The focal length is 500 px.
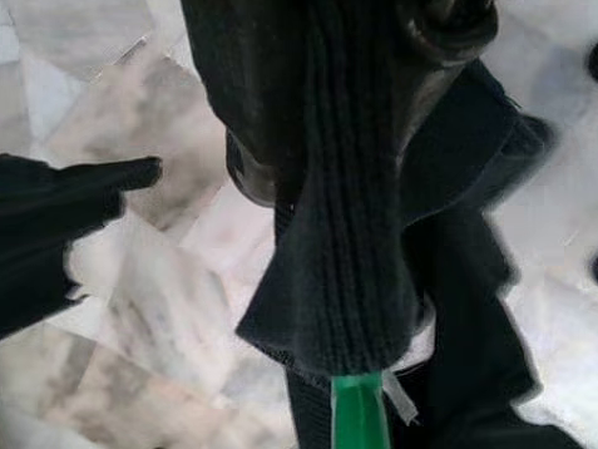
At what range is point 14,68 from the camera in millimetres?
1009

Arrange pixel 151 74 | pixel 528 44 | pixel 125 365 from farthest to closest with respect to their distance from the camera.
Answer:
pixel 125 365 > pixel 151 74 > pixel 528 44

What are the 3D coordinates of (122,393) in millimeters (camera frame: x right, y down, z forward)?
(-407, 388, 1119)

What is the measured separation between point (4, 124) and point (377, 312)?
120.6cm

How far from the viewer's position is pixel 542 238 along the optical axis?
743 mm

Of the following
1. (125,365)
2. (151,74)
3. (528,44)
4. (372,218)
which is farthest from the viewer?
(125,365)

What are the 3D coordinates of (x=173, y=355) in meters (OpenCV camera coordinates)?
(-0.266, 0.277, 1.039)

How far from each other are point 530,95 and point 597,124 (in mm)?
94

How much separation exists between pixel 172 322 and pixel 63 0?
66.1cm

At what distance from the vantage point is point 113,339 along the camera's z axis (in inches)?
42.74

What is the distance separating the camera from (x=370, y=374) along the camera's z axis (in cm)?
7.5

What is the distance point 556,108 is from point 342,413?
0.736 m

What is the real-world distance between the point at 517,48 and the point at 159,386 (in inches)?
36.67

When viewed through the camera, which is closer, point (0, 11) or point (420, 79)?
point (420, 79)

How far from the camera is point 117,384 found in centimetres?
111.9

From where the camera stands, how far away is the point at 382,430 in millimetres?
76

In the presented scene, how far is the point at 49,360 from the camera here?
117.9 centimetres

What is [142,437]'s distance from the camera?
113.5 cm

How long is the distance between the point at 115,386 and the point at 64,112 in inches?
24.31

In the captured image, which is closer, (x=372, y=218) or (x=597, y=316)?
(x=372, y=218)

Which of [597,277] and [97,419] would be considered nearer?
[597,277]

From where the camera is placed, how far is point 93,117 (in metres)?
0.970

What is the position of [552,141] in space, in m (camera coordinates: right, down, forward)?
(0.353, -0.116, 0.706)
